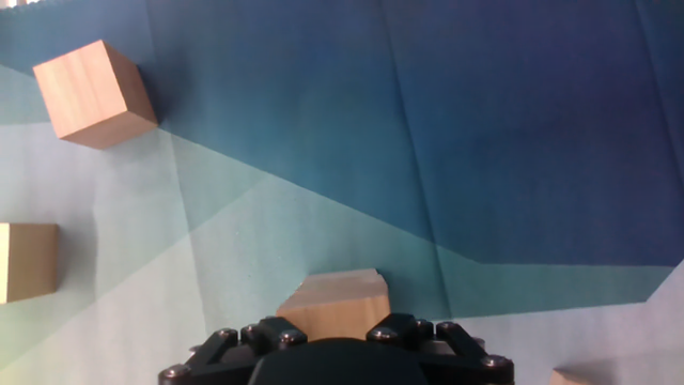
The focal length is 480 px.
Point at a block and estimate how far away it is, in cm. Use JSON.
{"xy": [91, 86], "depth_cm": 37.2}
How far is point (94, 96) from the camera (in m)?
0.371
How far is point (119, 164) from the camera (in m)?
0.427
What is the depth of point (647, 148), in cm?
41.7
